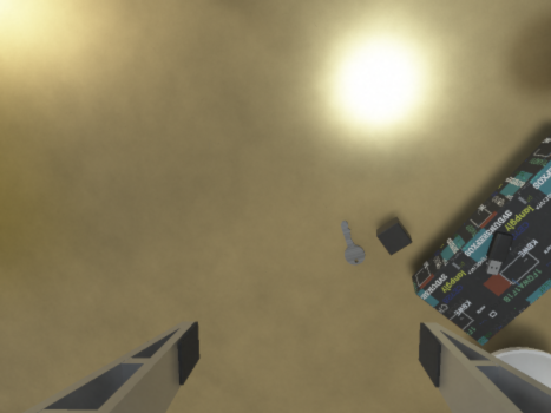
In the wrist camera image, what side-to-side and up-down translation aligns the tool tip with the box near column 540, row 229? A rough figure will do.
7 in right and 1 in up
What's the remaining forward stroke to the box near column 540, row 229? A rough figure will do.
roughly 6 in
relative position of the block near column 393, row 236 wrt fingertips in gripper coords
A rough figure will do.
3 in right, 0 in up and 8 in forward
